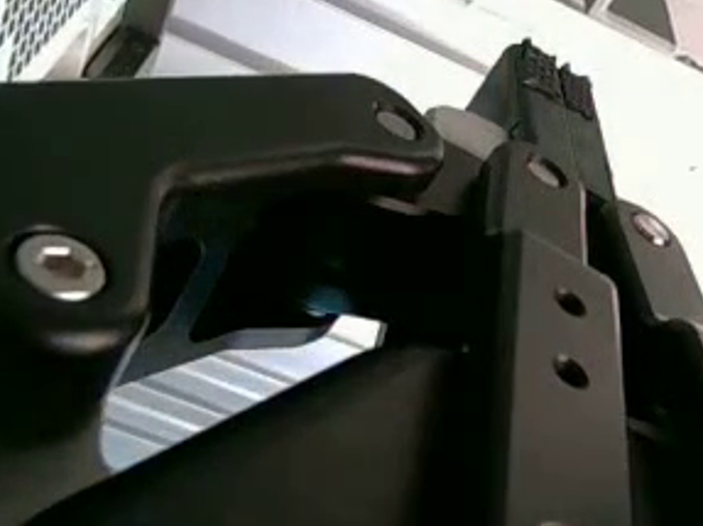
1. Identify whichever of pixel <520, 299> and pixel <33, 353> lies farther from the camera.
Pixel <520, 299>
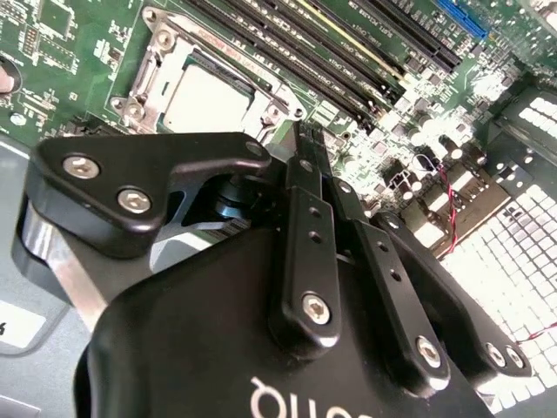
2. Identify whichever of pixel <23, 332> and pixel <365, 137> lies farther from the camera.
Pixel <365, 137>
